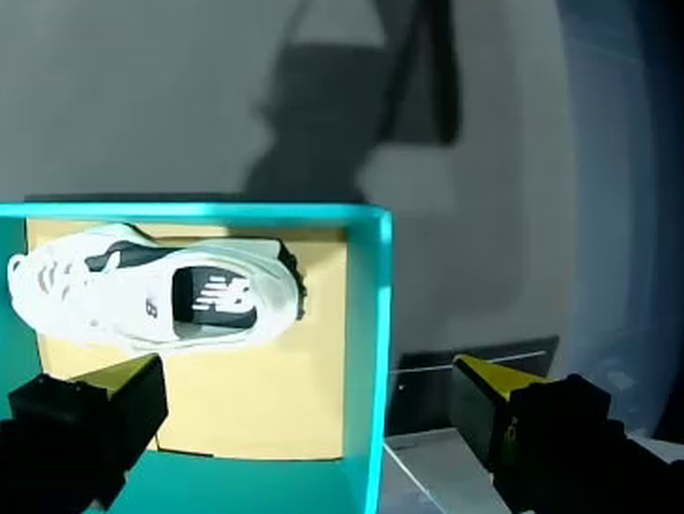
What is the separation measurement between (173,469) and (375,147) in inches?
16.13

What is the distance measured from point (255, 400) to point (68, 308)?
211 millimetres

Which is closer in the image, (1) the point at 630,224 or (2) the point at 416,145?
(2) the point at 416,145

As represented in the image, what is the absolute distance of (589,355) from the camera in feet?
4.011

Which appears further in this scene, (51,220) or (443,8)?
(443,8)

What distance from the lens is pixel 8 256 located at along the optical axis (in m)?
0.310

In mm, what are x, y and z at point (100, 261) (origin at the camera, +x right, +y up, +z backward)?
(-202, -8, -289)

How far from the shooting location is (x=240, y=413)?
39.6 centimetres

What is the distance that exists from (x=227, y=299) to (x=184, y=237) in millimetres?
85

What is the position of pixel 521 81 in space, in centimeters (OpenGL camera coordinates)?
(21.3, 19.9, -39.7)

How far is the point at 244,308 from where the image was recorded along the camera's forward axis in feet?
1.098

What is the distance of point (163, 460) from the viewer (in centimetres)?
37.5

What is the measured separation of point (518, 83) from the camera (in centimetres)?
39.7

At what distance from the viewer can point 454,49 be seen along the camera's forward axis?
0.382 m

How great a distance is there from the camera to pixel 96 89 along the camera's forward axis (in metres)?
0.336

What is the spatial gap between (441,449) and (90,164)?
1.596 feet

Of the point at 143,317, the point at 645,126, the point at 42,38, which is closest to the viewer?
the point at 143,317

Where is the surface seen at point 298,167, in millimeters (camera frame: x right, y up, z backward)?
(-42, 86, -377)

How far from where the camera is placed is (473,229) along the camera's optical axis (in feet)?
1.342

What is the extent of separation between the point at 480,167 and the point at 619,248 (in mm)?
1184

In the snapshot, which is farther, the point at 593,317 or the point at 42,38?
the point at 593,317

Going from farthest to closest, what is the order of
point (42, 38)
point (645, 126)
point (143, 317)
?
point (645, 126)
point (42, 38)
point (143, 317)

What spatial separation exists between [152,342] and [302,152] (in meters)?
0.223
